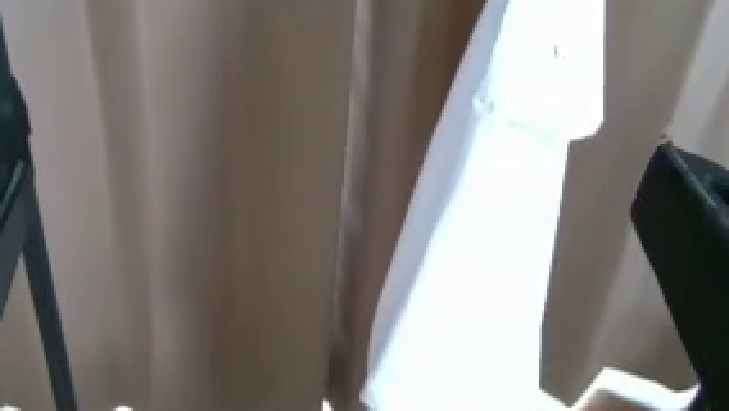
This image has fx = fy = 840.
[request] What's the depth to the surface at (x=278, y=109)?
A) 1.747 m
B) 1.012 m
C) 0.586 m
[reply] B
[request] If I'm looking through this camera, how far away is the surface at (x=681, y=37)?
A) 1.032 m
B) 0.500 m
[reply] A
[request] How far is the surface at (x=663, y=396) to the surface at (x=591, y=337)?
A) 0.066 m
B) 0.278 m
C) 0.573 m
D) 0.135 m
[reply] B
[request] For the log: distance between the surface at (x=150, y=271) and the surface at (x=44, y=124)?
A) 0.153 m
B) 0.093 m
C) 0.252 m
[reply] C
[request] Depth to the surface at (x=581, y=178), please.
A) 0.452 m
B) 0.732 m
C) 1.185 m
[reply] C
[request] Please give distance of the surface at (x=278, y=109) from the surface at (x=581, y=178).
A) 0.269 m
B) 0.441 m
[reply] B
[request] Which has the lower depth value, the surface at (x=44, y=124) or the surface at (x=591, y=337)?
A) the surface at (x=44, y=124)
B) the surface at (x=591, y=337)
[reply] A
